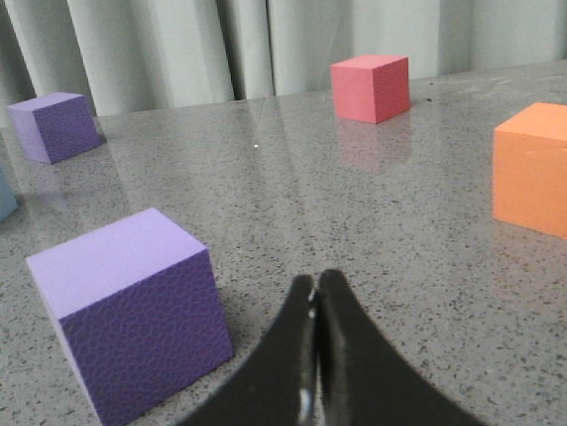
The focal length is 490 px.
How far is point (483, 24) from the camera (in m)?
0.69
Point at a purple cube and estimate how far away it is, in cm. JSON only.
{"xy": [134, 310], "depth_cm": 19.3}
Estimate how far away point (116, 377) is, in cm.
19.5
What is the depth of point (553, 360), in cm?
21.0
